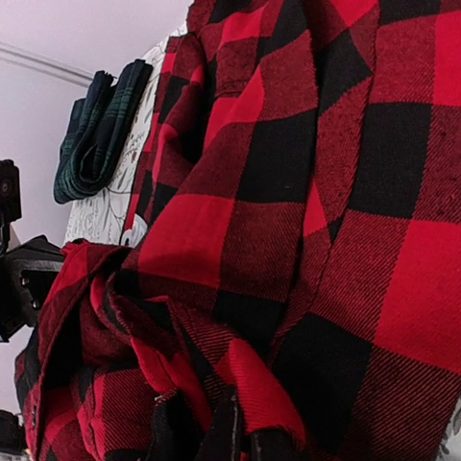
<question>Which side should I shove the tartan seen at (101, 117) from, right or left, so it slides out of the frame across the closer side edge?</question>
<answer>Right</answer>
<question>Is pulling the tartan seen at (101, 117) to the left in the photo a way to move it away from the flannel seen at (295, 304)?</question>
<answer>Yes</answer>
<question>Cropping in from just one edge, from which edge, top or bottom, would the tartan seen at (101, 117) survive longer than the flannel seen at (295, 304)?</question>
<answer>Bottom</answer>
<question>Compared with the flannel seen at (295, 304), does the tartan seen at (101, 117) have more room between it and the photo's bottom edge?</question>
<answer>Yes</answer>
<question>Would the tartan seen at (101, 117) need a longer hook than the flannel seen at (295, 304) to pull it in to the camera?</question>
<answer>Yes</answer>
